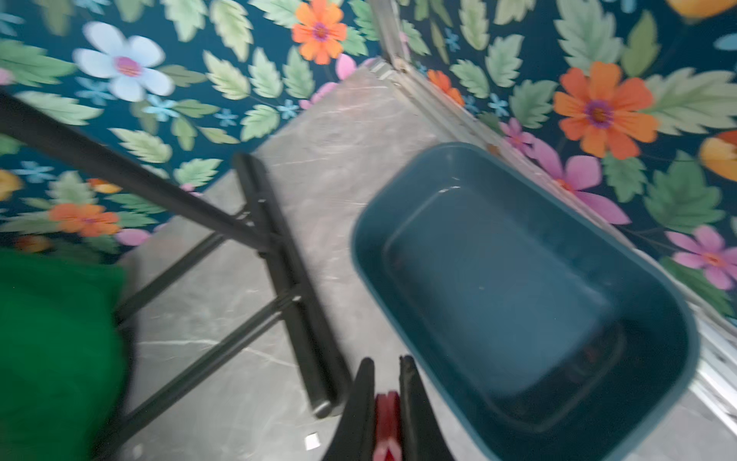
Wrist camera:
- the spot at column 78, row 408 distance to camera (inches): 11
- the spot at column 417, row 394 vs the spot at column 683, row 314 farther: spot at column 683, row 314
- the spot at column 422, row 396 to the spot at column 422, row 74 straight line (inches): 18
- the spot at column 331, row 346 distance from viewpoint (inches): 11
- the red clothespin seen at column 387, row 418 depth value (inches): 3
